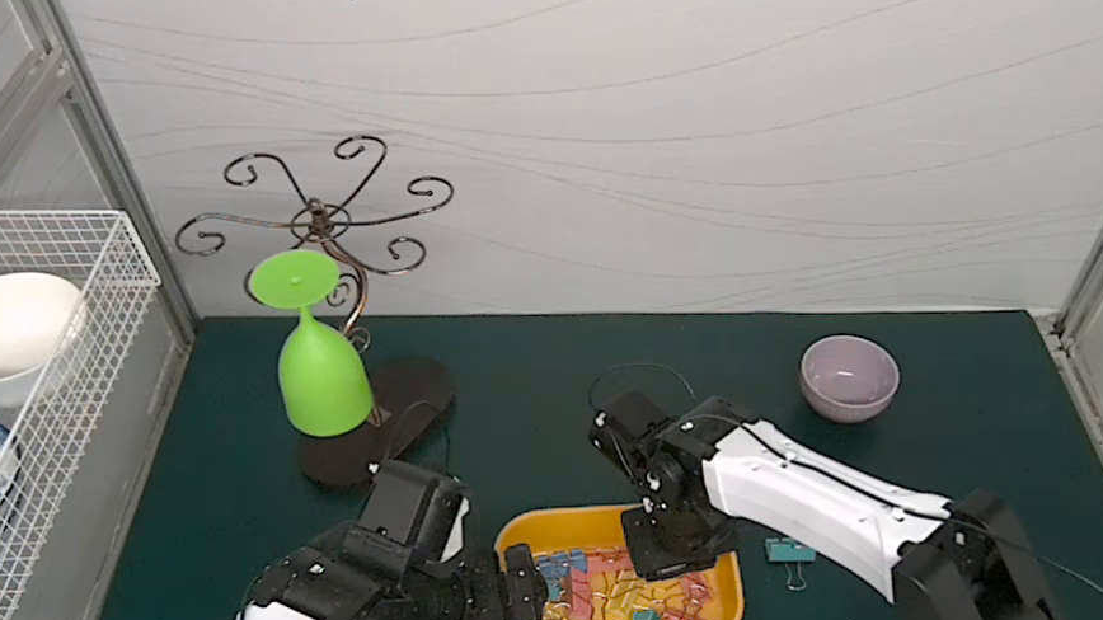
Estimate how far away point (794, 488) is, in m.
0.65
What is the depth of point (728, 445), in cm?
69.6
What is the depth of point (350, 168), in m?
0.93
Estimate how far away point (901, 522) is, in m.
0.59
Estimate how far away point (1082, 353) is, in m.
1.29
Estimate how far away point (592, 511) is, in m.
0.96
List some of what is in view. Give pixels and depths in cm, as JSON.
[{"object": "purple ceramic bowl", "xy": [848, 377], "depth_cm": 114.7}, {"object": "black metal cup stand", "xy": [409, 397], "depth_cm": 113.9}, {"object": "green plastic wine glass", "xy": [327, 389], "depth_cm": 87.0}]
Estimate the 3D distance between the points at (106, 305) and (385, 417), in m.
0.41
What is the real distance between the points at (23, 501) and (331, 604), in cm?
24.6
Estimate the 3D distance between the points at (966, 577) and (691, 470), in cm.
20.4
